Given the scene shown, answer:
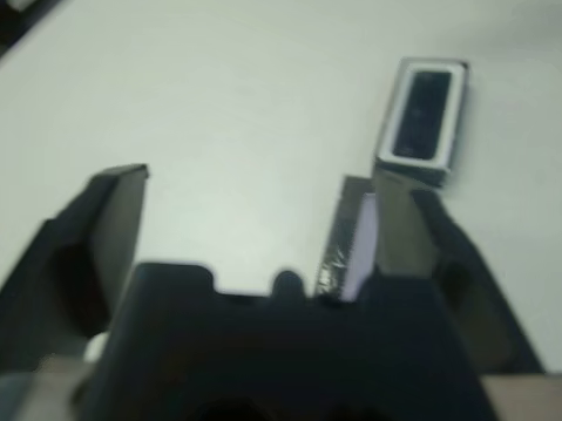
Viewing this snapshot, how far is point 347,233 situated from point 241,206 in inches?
3.78

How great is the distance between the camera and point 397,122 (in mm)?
263

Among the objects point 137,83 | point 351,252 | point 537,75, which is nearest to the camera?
point 351,252

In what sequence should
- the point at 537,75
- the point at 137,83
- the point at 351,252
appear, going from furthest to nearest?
the point at 137,83, the point at 537,75, the point at 351,252

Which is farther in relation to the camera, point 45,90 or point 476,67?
point 45,90

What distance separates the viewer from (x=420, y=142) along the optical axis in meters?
0.248

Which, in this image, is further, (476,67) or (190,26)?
(190,26)

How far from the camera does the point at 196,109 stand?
35.3 centimetres

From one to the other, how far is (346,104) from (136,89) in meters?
0.243

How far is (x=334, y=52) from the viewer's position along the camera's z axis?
358 millimetres

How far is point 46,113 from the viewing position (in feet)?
1.345

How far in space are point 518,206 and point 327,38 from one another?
0.252 meters

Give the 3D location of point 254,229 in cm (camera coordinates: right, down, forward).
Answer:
(-2.1, 1.4, 26.6)

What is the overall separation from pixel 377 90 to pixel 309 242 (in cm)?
16.2

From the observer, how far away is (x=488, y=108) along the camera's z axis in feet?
0.923

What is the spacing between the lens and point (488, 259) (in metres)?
0.221

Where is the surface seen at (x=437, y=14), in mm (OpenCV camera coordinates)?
(157, -198, 355)

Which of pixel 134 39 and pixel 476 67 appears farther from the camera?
pixel 134 39

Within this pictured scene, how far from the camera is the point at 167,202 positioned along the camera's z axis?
297 millimetres

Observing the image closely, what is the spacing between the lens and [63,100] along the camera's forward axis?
414mm

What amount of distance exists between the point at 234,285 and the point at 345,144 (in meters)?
0.146

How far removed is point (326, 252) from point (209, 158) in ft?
0.502

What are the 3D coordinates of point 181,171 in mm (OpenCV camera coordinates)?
(-92, -36, 313)
